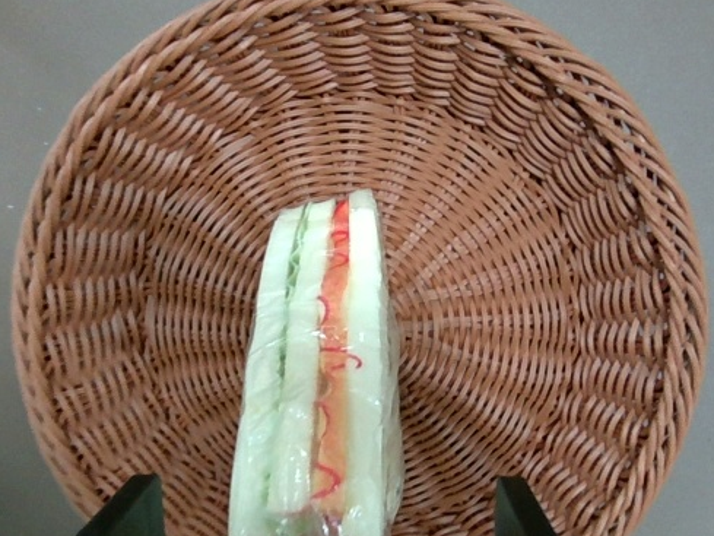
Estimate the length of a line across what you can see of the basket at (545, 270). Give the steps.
Physical span ≈ 29.0 cm
Opposite edges: (13, 308), (705, 308)
Span in the image = 705 - 13 = 692 px
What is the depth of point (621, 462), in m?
0.241
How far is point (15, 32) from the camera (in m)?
0.283
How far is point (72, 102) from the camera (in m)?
0.286
